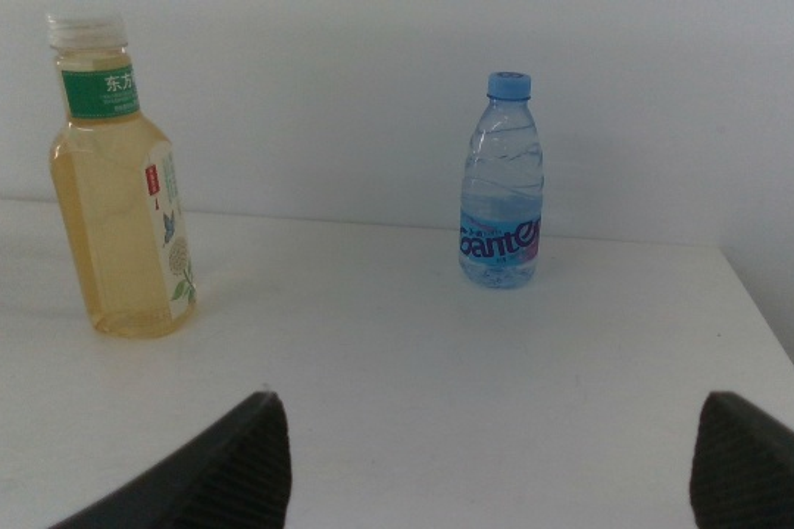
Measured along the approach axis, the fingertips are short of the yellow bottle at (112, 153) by 290 mm.
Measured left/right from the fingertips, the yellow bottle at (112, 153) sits 210 mm to the left.
